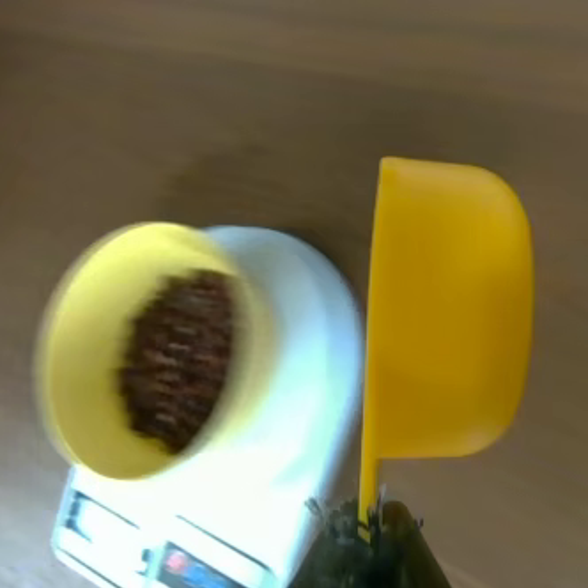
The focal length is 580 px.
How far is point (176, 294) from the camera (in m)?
0.307
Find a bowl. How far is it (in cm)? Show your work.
Pixel: (112, 280)
Endpoints: (98, 242), (196, 452)
Size in pixels = √((196 - 98)² + (452 - 242)²) = 232 px
True size ≈ 11.4 cm
Distance = focal length × true size / size in pixels = 580 × 11.4 / 232 = 28.5 cm
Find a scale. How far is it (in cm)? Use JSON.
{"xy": [188, 541], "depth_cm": 30.4}
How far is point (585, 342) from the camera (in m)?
0.276
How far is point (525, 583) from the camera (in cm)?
26.3
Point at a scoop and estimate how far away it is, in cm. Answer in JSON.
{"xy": [450, 245], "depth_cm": 10.8}
